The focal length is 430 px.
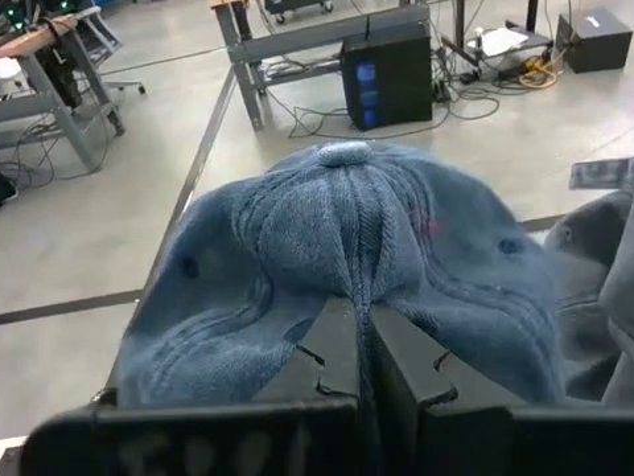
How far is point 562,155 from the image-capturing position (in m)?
1.89

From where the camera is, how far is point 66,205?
92.56 inches

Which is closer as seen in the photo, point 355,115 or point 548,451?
point 548,451

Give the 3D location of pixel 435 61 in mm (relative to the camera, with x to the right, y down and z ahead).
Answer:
(717, -1069, 2580)

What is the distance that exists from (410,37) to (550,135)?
833 mm

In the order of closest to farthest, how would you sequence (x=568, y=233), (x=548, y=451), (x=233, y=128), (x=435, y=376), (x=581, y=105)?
1. (x=548, y=451)
2. (x=435, y=376)
3. (x=568, y=233)
4. (x=581, y=105)
5. (x=233, y=128)

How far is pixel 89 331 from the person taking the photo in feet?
5.23

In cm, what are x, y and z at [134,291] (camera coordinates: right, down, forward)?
(-73.1, 21.4, 171.7)

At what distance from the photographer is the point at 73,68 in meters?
2.68

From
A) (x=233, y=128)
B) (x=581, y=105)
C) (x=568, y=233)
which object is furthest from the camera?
(x=233, y=128)

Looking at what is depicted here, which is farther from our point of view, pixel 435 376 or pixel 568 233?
pixel 568 233

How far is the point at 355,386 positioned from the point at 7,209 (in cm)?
296.3

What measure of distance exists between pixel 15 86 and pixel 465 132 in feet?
8.37

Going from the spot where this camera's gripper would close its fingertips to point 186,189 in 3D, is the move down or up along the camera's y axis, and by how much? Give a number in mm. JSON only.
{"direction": "up", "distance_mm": 270}

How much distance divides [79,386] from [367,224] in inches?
62.98

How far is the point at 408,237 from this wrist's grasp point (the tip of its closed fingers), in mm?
24

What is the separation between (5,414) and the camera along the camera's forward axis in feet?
4.54

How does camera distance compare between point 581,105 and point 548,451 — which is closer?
point 548,451

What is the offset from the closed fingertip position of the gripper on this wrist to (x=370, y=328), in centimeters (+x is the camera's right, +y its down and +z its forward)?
(-0.1, -0.1, -1.8)

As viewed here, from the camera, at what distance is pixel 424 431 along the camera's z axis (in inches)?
2.35

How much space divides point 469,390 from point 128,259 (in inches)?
78.85

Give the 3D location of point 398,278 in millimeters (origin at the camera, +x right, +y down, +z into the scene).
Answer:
(20, 10, 108)

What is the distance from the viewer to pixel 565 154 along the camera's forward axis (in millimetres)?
1886

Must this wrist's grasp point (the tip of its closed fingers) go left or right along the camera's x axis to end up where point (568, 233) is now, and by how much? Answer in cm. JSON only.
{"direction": "right", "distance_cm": 13.5}

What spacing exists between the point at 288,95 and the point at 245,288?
2.95m

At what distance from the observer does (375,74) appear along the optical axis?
221.4 centimetres

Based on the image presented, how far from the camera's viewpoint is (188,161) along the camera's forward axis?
2468mm
